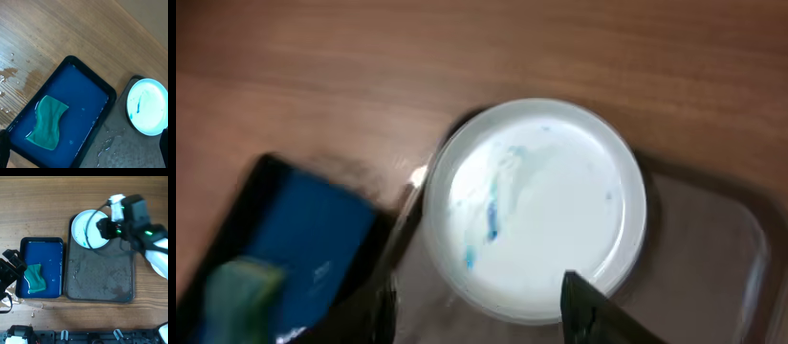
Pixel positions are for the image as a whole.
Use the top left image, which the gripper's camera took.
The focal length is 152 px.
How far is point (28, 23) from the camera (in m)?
0.427
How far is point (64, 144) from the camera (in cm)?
38.6
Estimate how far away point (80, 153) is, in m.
0.394
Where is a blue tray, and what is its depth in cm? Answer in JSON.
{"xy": [71, 107], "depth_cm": 41.6}
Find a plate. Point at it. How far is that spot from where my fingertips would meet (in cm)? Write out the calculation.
Where the fingertips would meet: at (83, 137), depth: about 9.5 cm
Plate: at (149, 107), depth: about 52.5 cm
Ahead = object depth - fingertip depth = 52.5 - 9.5 = 43.0 cm
Right of the fingertips: about 22.6 cm
Down from the fingertips: about 4.6 cm
Straight-line distance = sqrt(ahead^2 + right^2 + down^2) = sqrt(43.0^2 + 22.6^2 + 4.6^2) = 48.8 cm
